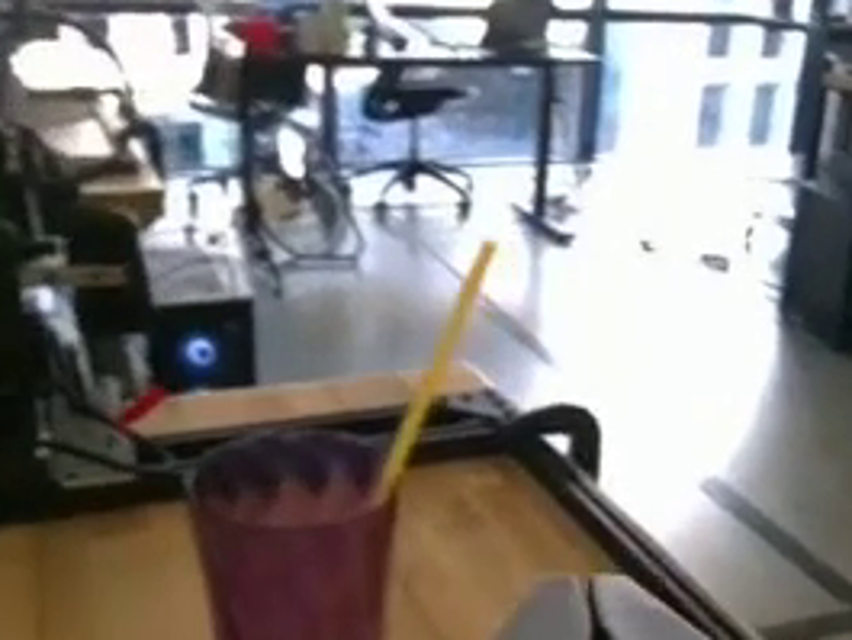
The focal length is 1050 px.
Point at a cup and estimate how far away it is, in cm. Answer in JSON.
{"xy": [271, 471], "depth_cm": 46.0}
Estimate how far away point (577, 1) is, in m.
4.668
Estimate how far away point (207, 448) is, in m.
0.773
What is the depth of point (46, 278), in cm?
51.6
